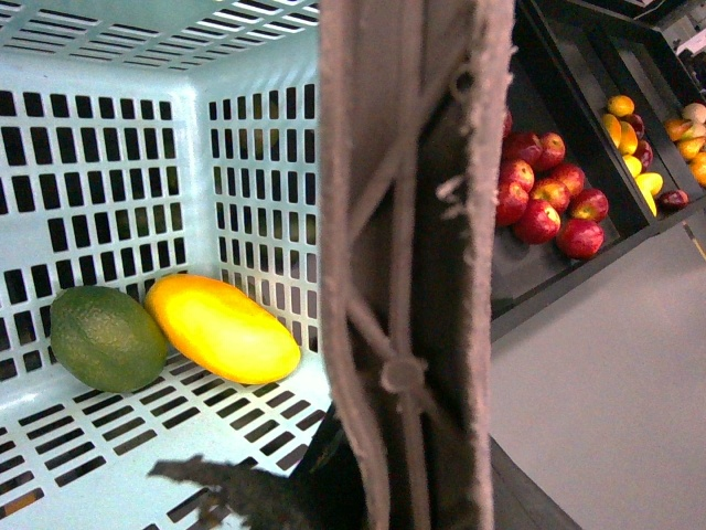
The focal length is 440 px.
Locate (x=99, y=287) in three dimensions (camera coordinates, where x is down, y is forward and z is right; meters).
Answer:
(0.011, 0.280, -0.162)

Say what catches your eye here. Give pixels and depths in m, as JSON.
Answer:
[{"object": "mango", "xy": [222, 327], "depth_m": 0.285}, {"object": "slotted floor", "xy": [111, 443], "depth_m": 0.245}, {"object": "avocado", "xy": [106, 337], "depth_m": 0.262}]

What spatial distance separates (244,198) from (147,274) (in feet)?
0.291

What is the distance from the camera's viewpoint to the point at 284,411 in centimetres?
27.2

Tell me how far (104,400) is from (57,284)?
7.9cm

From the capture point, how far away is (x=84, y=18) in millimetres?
196

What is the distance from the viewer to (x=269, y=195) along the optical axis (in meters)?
0.289

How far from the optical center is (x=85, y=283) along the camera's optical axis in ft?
0.950

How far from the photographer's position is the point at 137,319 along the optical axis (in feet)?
0.914

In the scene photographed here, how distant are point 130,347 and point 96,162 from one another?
121mm

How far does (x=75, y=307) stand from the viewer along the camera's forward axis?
0.263 m

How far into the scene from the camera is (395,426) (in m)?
0.060

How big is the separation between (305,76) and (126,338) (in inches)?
7.45

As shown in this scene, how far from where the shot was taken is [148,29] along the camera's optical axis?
0.720 feet

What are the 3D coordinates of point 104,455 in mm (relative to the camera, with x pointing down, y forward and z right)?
(100, 237, -135)

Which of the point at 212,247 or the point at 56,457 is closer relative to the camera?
the point at 56,457
